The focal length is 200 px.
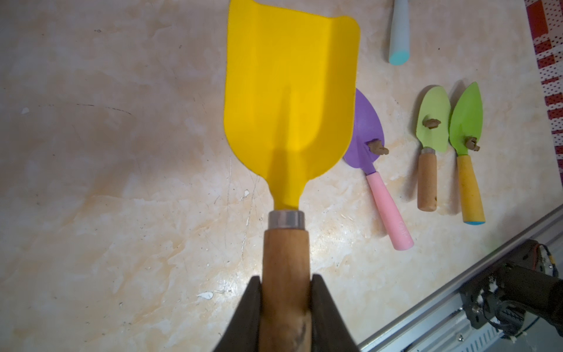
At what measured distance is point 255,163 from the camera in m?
0.101

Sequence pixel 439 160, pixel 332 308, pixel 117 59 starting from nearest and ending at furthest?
1. pixel 332 308
2. pixel 117 59
3. pixel 439 160

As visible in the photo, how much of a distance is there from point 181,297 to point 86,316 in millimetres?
88

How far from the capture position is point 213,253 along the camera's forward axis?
233 mm

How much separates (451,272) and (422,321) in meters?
0.092

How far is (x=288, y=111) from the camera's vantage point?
0.348 feet

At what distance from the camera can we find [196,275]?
0.228 meters

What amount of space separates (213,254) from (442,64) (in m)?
0.442

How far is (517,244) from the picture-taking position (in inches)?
14.65

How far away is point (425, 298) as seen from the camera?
0.319 meters

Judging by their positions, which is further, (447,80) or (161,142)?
(447,80)

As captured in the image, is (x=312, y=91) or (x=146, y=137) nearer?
(x=312, y=91)

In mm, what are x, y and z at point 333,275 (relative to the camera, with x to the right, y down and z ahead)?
(68, 131, 274)

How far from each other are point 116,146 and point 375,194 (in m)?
0.315

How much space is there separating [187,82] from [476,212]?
1.422 ft

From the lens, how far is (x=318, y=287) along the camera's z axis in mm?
83

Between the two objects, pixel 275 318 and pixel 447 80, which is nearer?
pixel 275 318

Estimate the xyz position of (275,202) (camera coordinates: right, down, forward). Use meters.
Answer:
(-0.005, 0.013, 0.100)

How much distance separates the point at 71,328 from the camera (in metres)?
0.198

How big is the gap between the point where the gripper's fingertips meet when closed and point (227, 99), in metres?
0.089

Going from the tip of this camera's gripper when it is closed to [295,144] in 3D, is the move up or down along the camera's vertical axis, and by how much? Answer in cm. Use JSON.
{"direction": "up", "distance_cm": 6.5}

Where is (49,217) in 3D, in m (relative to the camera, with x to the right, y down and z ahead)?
(-0.230, 0.040, 0.194)

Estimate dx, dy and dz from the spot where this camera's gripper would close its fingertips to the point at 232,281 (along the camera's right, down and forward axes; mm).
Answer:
(-62, 71, 144)

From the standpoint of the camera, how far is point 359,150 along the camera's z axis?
0.925 ft

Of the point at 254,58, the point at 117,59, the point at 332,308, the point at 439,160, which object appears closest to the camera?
the point at 332,308

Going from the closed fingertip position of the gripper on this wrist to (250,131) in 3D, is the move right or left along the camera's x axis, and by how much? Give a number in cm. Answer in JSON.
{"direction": "left", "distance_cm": 1.8}

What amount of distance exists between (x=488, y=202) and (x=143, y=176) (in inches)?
21.18
